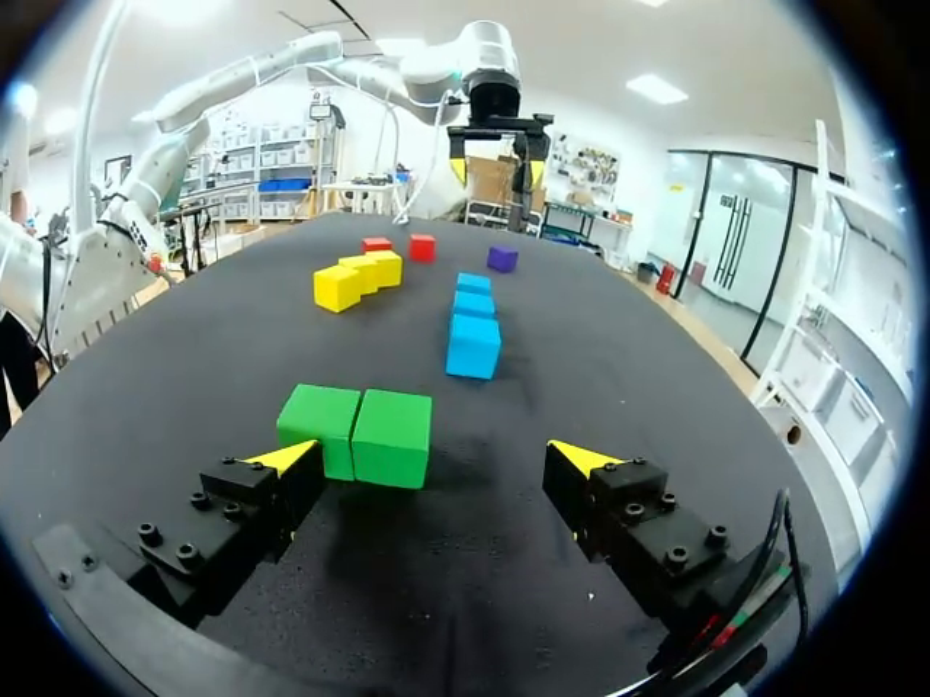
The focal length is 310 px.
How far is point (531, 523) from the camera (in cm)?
11.1
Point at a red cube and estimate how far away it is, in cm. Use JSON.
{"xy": [422, 243], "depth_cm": 39.3}
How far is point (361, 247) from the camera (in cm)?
43.0
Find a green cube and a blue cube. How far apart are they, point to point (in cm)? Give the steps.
Green cube: pixel (393, 427), depth ≈ 11.4 cm
Blue cube: pixel (475, 334), depth ≈ 18.8 cm
Difference in the image plane ≈ 5.4 cm
Depth difference = 18.8 - 11.4 = 7.4 cm
Distance = √(difference in the image plane² + depth difference²) = √(5.4² + 7.4²) = 9.2 cm
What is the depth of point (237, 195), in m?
3.673
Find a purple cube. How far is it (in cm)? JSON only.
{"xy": [502, 257], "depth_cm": 40.4}
